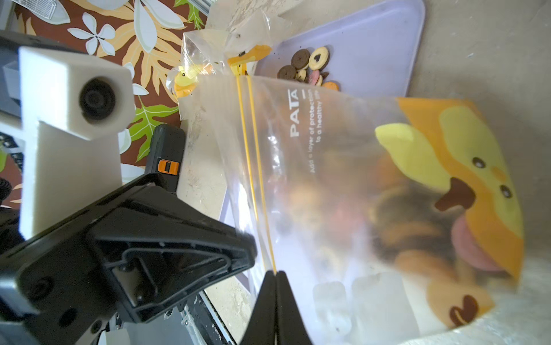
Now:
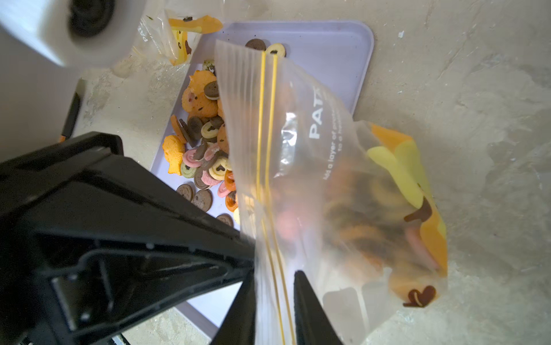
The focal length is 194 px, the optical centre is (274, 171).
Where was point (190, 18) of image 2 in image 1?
[243, 52]
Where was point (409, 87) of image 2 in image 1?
[484, 45]
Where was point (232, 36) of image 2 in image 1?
[281, 55]
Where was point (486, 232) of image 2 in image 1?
out of view
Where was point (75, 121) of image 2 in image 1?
[183, 151]
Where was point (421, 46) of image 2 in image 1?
out of view
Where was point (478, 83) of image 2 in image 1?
out of view
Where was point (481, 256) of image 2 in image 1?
out of view
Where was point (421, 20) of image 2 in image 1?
out of view
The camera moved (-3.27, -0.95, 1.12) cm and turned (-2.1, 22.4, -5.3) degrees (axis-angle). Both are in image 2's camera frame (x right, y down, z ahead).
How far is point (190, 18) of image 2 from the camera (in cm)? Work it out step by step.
In image 1: (243, 52)
Lens distortion: small, but non-square pixels can throw off triangulation
Depth: about 23.5 cm
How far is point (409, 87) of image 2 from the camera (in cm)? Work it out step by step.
In image 1: (484, 45)
Lens distortion: small, but non-square pixels can throw off triangulation
Depth: about 20.6 cm
